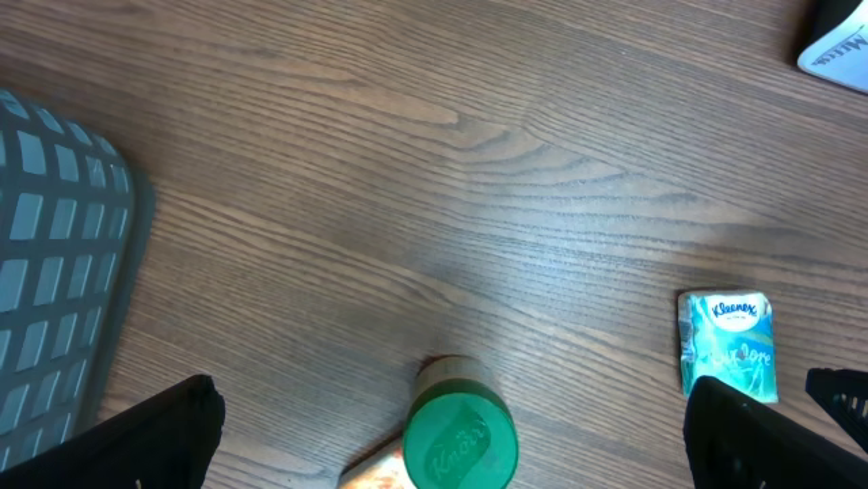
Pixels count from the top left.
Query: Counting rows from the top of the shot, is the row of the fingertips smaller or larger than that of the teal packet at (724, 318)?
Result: larger
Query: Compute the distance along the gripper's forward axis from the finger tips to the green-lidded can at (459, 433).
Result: 10.2 cm
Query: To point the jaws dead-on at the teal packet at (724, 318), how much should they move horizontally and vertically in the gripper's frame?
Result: right 19.8 cm; down 10.3 cm
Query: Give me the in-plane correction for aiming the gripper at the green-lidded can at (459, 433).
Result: right 1.4 cm; down 12.8 cm
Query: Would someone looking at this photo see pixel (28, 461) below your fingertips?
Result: yes
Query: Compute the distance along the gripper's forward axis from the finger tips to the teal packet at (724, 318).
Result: 17.6 cm
